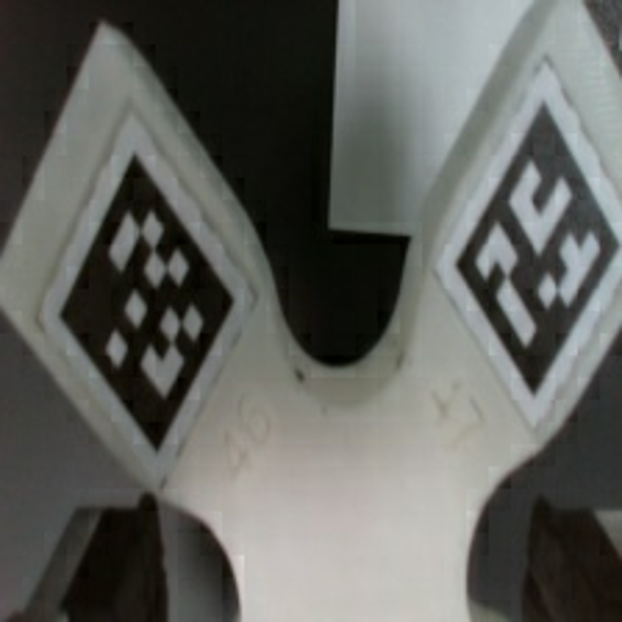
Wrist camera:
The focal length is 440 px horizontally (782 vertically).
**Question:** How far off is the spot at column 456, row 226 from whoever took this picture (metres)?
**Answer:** 0.070 m

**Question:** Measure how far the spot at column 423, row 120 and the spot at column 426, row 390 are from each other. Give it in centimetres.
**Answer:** 4.9 cm

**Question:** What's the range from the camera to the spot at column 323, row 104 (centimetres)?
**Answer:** 10.7 cm

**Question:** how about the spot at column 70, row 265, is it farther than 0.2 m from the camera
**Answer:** No

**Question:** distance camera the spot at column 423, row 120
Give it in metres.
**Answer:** 0.109 m

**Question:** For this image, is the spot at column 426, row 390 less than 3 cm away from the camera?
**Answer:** No

